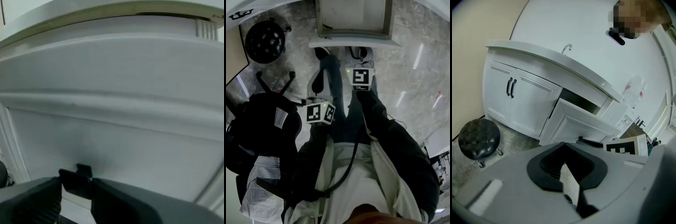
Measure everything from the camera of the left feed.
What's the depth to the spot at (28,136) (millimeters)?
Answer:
105 mm
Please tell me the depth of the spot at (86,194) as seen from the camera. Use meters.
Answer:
0.091 m
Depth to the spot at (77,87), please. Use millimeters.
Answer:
86 mm
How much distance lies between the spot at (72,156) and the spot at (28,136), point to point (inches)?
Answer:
2.0 in
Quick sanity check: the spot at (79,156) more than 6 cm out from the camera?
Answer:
yes
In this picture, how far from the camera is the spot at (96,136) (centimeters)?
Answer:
9.8 cm
